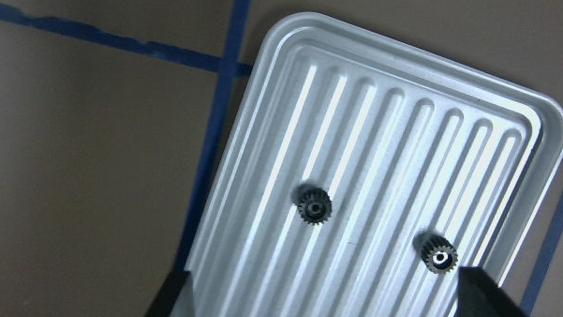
Could you estimate how far the gear at (314, 205) is from the fingertips of the gripper?
A) 12 cm
B) 24 cm
C) 6 cm
D) 3 cm
Answer: A) 12 cm
